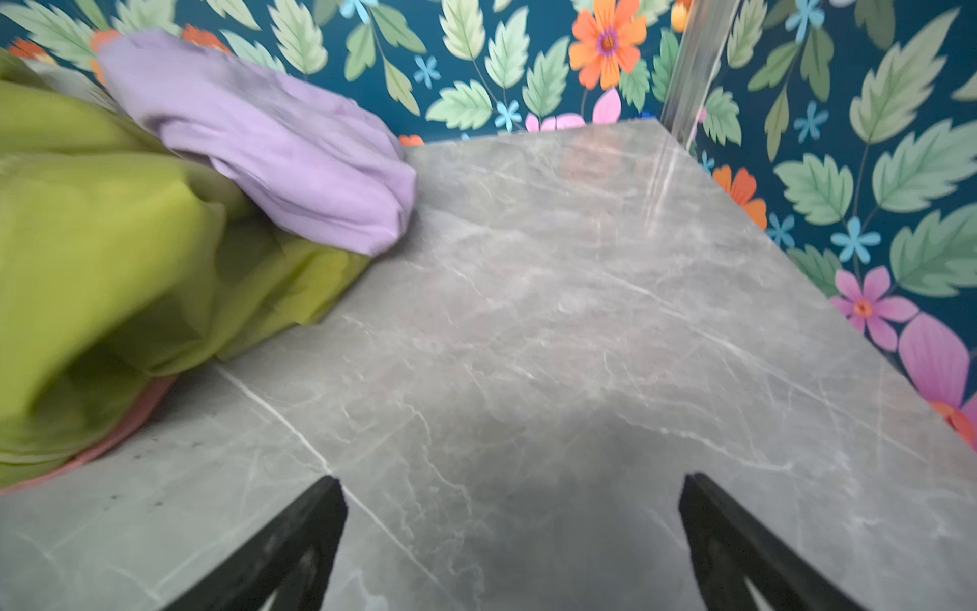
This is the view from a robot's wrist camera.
Query: If this photo were printed as a transparency, would the pink cloth at (150, 397) appear on the left or right when viewed face-down?
Result: Right
Query: Cutting the print down the middle and keeping only the right piece, would you still have most of the pink cloth at (150, 397)?
Result: No
Query: Turn this picture through a half turn: is the olive-green cloth at (150, 272) then on the left or right of it?
Result: Right
